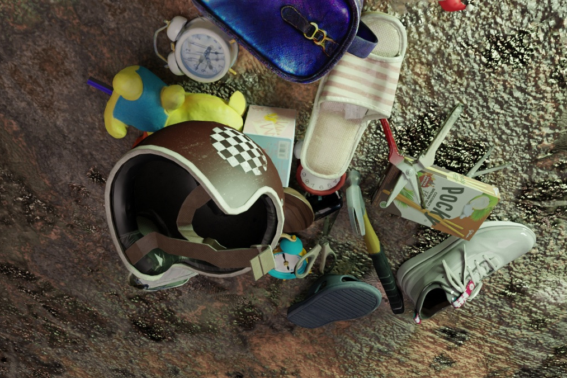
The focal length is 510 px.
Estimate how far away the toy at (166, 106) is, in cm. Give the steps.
Edges: (103, 112), (246, 103)
True size parallel to the image plane ≈ 21.6 cm
Apparent size = √((246 - 103)² + (112 - 103)²) = 143 px
Distance from the camera = focal length × true size / apparent size = 510 × 21.6 / 143 = 77.0 cm
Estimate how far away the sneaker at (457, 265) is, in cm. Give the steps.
Edges: (408, 297), (531, 229)
True size parallel to the image plane ≈ 25.3 cm
Apparent size = √((531 - 408)² + (297 - 229)²) = 141 px
Distance from the camera = focal length × true size / apparent size = 510 × 25.3 / 141 = 91.5 cm
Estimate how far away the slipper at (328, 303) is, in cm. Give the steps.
Edges: (286, 314), (380, 292)
True size parallel to the image plane ≈ 19.5 cm
Apparent size = √((380 - 286)² + (314 - 292)²) = 97 px
Distance from the camera = focal length × true size / apparent size = 510 × 19.5 / 97 = 102.5 cm
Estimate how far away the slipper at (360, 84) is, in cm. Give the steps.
Edges: (378, 12), (333, 179)
True size parallel to the image plane ≈ 25.6 cm
Apparent size = √((378 - 333)² + (179 - 12)²) = 173 px
Distance from the camera = focal length × true size / apparent size = 510 × 25.6 / 173 = 75.5 cm
